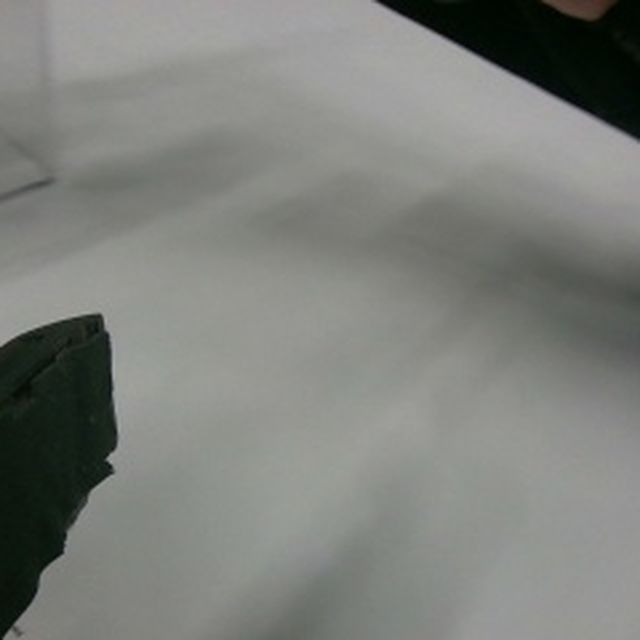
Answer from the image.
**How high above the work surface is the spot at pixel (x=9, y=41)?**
About 6.4 cm

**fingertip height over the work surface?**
About 8.9 cm

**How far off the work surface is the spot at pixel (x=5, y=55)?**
About 6.0 cm

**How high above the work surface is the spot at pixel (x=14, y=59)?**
About 5.8 cm

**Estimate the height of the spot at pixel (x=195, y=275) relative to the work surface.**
About 0.0 cm

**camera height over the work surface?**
About 17.0 cm

